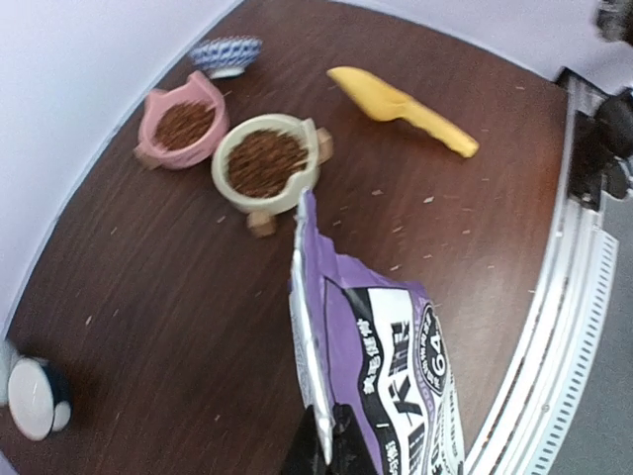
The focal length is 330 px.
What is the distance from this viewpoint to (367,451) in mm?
67

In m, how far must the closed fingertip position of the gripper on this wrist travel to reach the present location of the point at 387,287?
0.081

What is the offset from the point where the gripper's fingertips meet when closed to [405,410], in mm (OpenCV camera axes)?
(36, 22, 45)

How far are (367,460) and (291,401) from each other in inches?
12.57

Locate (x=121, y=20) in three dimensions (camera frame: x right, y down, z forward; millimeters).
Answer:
(-344, -383, 397)

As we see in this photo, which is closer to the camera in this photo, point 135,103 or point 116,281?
point 116,281

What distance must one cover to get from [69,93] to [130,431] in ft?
1.700

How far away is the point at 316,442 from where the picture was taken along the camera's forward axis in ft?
0.232

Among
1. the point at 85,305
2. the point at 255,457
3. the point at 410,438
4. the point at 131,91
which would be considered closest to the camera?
the point at 410,438

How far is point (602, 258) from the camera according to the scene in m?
0.374

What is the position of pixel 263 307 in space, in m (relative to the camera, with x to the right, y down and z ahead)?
(-0.073, 0.071, 0.386)

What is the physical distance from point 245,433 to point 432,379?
0.885 feet

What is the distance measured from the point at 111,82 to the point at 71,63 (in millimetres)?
94

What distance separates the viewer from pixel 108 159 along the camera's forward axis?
0.472 meters

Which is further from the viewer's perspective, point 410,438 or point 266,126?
point 266,126

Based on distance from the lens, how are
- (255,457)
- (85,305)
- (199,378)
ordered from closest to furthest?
(255,457) → (199,378) → (85,305)

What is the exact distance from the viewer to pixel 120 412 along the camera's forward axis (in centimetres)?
35.2

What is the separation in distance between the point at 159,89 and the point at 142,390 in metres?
0.503

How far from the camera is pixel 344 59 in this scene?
0.500 metres

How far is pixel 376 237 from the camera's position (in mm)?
405

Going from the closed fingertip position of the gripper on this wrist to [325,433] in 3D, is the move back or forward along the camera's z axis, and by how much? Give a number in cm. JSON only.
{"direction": "back", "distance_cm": 2.2}

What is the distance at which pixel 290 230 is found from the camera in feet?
1.357

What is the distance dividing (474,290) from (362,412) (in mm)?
314

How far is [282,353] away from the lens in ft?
1.210

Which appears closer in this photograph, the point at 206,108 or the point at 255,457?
the point at 255,457

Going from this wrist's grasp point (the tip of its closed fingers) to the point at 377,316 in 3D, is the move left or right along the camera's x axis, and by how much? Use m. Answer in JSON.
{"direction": "right", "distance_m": 0.022}

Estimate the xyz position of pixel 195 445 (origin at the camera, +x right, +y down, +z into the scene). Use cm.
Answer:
(-15.9, 24.3, 33.8)
